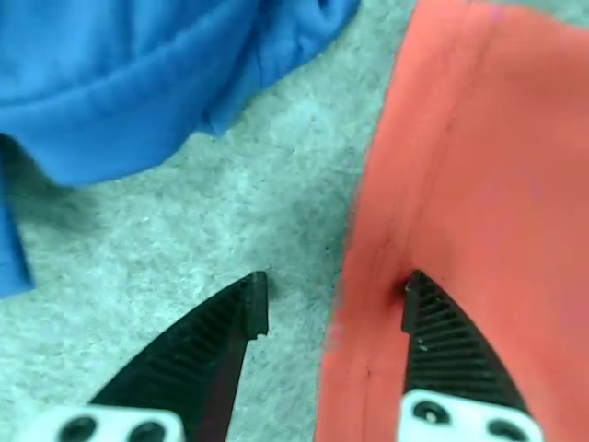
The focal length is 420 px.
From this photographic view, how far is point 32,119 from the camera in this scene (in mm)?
67

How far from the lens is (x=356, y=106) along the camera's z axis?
105mm

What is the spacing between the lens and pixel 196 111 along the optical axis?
0.266 ft

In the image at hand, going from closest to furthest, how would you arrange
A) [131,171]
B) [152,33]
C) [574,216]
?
[152,33]
[131,171]
[574,216]

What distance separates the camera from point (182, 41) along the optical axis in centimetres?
6.5

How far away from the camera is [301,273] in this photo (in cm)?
12.4

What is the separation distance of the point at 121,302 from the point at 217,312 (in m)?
0.039

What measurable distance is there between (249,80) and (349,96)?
2.6cm

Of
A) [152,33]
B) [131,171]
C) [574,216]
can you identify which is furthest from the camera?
[574,216]

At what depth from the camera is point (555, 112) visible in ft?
0.333

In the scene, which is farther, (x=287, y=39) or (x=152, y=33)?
(x=287, y=39)

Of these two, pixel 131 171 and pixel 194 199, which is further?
pixel 194 199

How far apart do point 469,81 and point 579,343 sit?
8.9cm

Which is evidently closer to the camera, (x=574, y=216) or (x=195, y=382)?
(x=195, y=382)

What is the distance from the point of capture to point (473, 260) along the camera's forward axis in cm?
11.8

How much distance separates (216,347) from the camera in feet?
0.314

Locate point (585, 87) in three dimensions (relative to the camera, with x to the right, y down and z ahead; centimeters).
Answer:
(7.1, -3.1, 9.9)

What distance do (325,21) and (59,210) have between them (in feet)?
0.280

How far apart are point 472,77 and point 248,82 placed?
2.07 inches

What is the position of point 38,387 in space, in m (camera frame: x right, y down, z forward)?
(-0.084, 0.058, 0.143)

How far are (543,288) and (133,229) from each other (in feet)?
0.388

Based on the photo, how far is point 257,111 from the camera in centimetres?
10.5

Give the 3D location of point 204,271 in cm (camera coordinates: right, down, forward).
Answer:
(-2.4, 1.6, 12.4)
